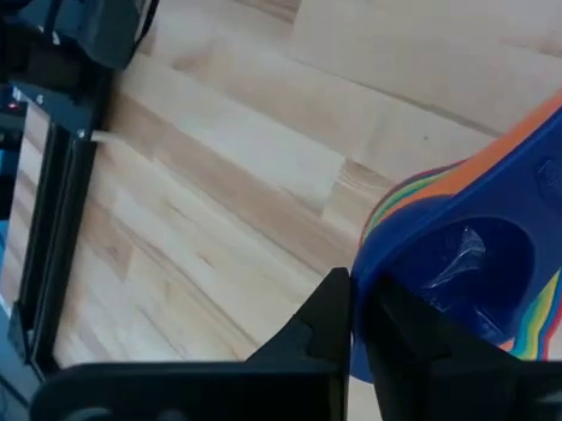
Query: Going by depth from the camera, is the spot at (25, 295) the nearer one relative to the dark blue measuring cup at (473, 261)?
Result: no
Query: Going by depth from the camera, is the spot at (494, 94) the nearer one relative to the spot at (138, 218)?
Result: yes
Query: Going by depth from the camera, is the spot at (315, 298) the nearer one relative to the spot at (218, 117)?
Result: yes
Query: How far is the dark blue measuring cup at (473, 261) to the spot at (315, 298)?
Result: About 5.6 cm, straight-line.
Query: How far does the camera sit from the spot at (69, 316)?
Result: Its depth is about 50.0 cm.
Query: Guess how far the spot at (55, 350) is from the lens.
Result: 52.5 cm from the camera.
